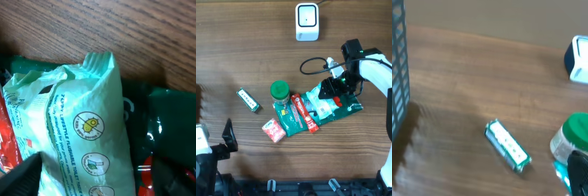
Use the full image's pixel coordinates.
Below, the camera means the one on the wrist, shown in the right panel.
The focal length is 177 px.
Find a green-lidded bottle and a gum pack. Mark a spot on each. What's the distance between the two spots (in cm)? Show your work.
Green-lidded bottle: pixel (581, 135), depth: about 27.4 cm
Gum pack: pixel (507, 146), depth: about 31.2 cm
Difference across the image: about 11.2 cm
Depth difference = 31.2 - 27.4 = 3.8 cm
Straight-line distance = sqrt(difference across the image^2 + depth difference^2) = sqrt(11.2^2 + 3.8^2) = 11.8 cm
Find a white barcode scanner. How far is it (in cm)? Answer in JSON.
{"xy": [585, 60], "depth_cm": 48.5}
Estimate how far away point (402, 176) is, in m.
0.285
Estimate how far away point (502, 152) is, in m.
0.320
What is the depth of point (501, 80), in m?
0.483
